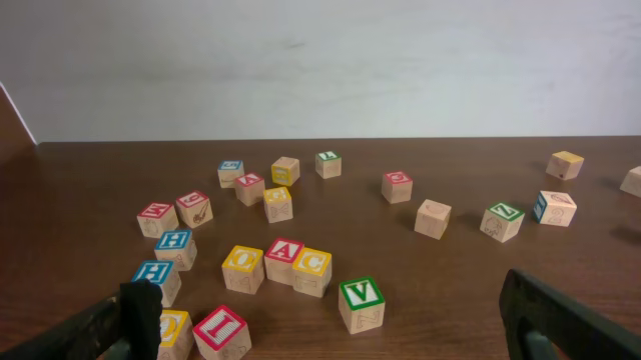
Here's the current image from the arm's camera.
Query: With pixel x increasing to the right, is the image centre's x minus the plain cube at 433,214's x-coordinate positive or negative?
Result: negative
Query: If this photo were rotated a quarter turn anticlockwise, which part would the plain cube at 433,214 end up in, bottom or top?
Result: top
